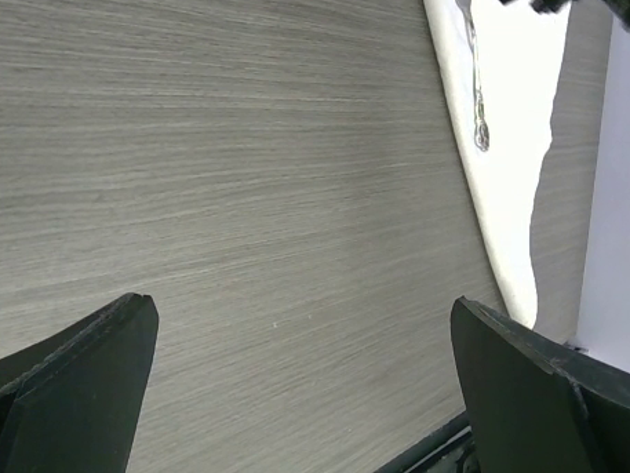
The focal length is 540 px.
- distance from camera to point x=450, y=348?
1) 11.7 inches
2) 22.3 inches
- 2) 22.3 inches
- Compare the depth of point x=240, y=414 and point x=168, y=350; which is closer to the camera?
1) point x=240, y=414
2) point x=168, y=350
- 2) point x=168, y=350
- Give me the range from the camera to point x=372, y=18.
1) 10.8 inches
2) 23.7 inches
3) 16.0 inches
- 3) 16.0 inches
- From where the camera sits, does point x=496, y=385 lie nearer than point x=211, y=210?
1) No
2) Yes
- 2) Yes
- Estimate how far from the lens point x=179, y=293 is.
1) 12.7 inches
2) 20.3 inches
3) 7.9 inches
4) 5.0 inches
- 1) 12.7 inches
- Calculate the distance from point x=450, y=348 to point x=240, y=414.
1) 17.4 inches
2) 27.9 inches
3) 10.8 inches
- 3) 10.8 inches
